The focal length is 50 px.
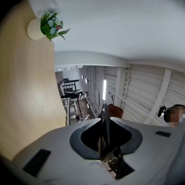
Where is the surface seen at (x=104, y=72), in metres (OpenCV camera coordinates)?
(0.824, -1.359, 3.483)

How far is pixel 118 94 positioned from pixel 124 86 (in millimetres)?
476

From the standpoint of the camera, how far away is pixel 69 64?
3.539 ft

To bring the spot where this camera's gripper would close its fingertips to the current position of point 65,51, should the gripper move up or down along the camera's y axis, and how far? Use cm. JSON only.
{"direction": "up", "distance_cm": 82.8}

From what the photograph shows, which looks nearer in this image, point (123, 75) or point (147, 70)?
point (147, 70)

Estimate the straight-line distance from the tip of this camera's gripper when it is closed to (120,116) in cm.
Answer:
5.7

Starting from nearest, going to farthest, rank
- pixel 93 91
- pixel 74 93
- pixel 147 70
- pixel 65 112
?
1. pixel 65 112
2. pixel 147 70
3. pixel 74 93
4. pixel 93 91

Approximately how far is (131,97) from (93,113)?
3.529 meters

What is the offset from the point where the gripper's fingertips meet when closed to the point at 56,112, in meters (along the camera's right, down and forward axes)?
(-0.421, 0.166, 0.424)

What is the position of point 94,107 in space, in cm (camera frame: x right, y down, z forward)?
(15.8, 135.5, 480.8)

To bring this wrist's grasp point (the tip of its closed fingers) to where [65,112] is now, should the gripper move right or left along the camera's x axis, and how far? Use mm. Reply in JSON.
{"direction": "left", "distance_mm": 483}

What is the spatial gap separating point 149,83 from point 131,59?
0.975 metres

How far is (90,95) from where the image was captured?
5216 mm

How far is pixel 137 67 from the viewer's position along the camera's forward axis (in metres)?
1.392

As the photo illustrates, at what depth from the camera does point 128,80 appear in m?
1.893

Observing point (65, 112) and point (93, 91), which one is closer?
point (65, 112)

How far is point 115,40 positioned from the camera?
467mm

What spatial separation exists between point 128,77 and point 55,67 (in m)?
2.664

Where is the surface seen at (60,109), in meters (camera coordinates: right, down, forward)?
(-0.432, 0.229, 0.692)

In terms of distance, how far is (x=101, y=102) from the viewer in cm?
430.7

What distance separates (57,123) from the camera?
1.530 ft

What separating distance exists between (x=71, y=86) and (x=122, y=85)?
3003mm

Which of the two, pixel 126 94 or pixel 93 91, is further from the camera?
pixel 93 91

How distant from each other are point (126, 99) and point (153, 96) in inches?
47.88

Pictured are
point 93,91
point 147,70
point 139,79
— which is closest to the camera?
point 147,70

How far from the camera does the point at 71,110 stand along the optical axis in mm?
1355

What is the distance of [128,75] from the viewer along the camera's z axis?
6.017 feet
